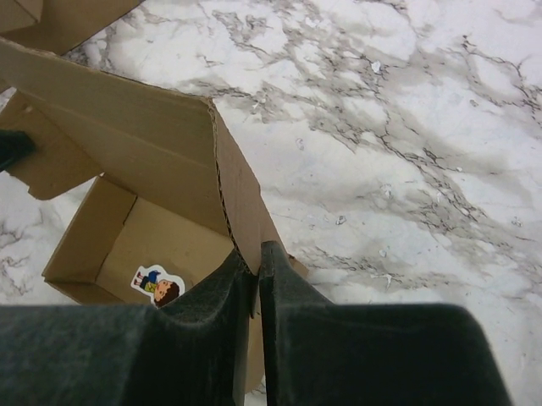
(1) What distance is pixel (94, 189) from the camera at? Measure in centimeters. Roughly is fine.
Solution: 27 cm
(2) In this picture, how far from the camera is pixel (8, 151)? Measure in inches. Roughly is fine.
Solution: 8 in
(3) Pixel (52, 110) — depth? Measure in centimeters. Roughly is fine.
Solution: 19 cm
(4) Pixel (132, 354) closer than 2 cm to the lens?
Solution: no
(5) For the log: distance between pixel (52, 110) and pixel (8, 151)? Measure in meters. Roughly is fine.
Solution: 0.04 m
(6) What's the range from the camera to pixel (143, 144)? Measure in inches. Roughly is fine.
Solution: 6 in
